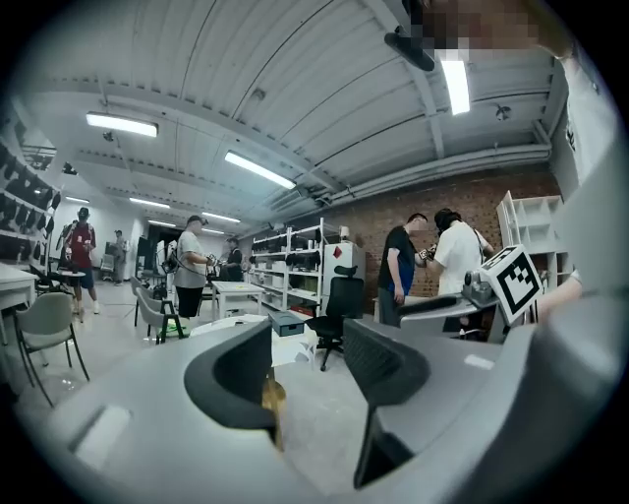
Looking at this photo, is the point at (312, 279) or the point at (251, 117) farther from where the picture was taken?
I think the point at (312, 279).
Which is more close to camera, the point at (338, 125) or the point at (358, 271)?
The nearer one is the point at (338, 125).
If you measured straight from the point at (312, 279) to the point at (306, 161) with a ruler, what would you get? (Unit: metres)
Just about 2.14 m.
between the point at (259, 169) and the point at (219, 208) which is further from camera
I think the point at (219, 208).
